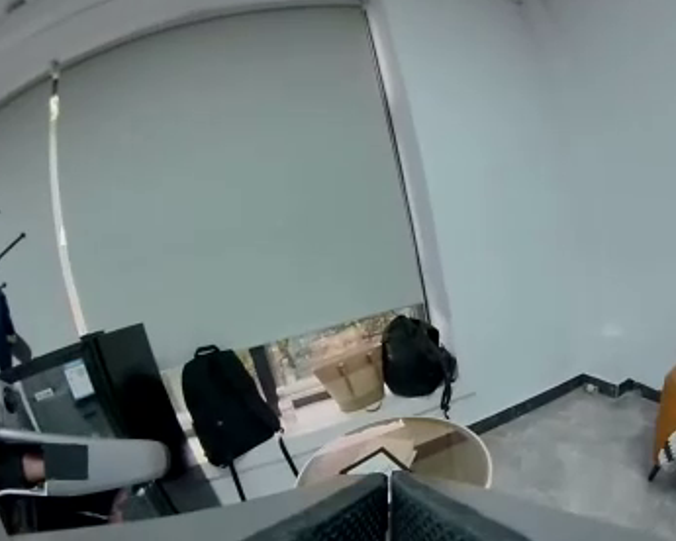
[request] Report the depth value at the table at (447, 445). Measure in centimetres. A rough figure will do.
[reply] I'd estimate 84 centimetres.
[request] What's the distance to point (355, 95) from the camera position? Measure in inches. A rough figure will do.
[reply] It's roughly 64 inches from the lens.
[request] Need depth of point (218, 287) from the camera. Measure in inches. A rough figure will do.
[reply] Maybe 58 inches.
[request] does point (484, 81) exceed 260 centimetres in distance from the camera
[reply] No
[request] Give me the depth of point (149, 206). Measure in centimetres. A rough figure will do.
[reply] 146 centimetres or so.
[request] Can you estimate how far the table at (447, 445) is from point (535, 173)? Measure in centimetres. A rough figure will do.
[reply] Roughly 156 centimetres in a straight line.
